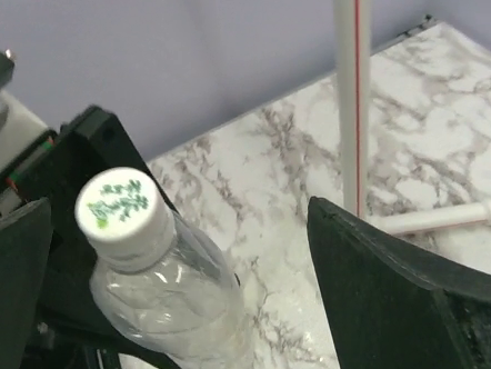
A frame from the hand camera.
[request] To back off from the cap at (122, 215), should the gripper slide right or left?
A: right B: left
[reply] A
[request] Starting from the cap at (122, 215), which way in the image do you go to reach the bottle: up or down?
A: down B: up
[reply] A
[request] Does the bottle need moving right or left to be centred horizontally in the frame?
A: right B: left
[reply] A
